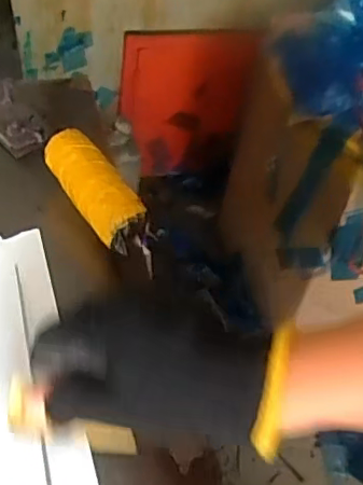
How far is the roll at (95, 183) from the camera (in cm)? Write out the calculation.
Opposite edges: (53, 134), (125, 226)
Physical span ~ 8.3 cm
Span in the image = sqrt((125 - 53)**2 + (226 - 134)**2) = 117 px
Focal length ~ 630 px
Distance from the camera = focal length * physical span / span in the image = 630 * 8.3 / 117 = 44.7 cm
